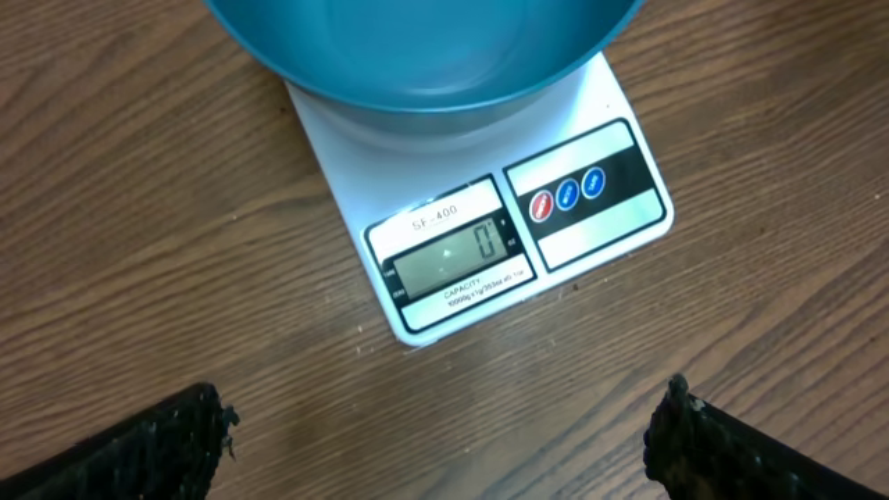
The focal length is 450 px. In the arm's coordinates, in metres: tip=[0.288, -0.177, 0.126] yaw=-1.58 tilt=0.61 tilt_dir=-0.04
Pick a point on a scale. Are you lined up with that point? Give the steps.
Scale: at (489, 210)
Spot straight below the gripper: (438, 358)
Gap right in the picture: about 0.024 m
Gap up in the picture: about 0.071 m
Picture right, in the arm's axes = (cos(yaw), sin(yaw)) = (cos(-1.58), sin(-1.58)) = (-0.009, -1.000)
Picture up, in the arm's axes = (-sin(yaw), cos(yaw)) = (1.000, -0.009)
Move = gap right * picture right + gap up * picture up = 0.024 * (-0.009, -1.000) + 0.071 * (1.000, -0.009) = (0.071, -0.025) m
Goal = tip + move = (0.288, -0.177) + (0.071, -0.025) = (0.359, -0.202) m
Distance to move = sqrt(0.071^2 + (-0.025)^2) = 0.075 m
Lined up (within 0.02 m)? 0.075 >= 0.02, so no
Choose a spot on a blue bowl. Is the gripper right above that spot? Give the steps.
Blue bowl: at (396, 56)
Spot straight below the gripper: (438, 358)
Gap right in the picture: about -0.021 m
Gap up in the picture: about 0.141 m
Picture right, in the arm's axes = (cos(yaw), sin(yaw)) = (cos(-1.58), sin(-1.58)) = (-0.009, -1.000)
Picture up, in the arm's axes = (-sin(yaw), cos(yaw)) = (1.000, -0.009)
Move = gap right * picture right + gap up * picture up = -0.021 * (-0.009, -1.000) + 0.141 * (1.000, -0.009) = (0.141, 0.020) m
Goal = tip + move = (0.288, -0.177) + (0.141, 0.020) = (0.429, -0.157) m
Distance to move = sqrt(0.141^2 + 0.020^2) = 0.142 m
Lined up (within 0.02 m)? 0.142 >= 0.02, so no
